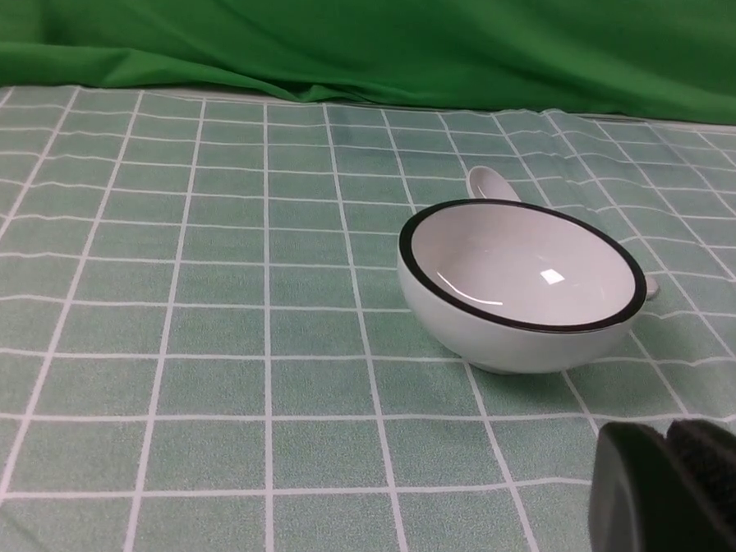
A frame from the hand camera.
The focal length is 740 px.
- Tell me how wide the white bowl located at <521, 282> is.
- 0.110 m
